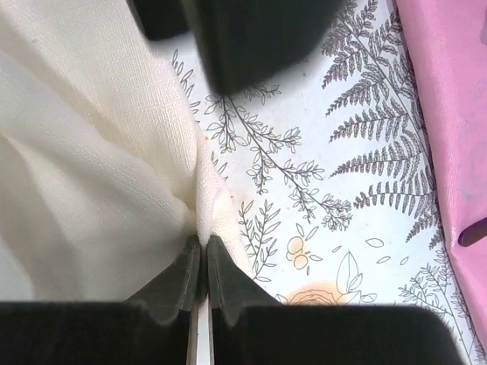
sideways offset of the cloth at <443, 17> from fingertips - 4.2 inches to the right
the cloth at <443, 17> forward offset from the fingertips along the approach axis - 3.2 inches
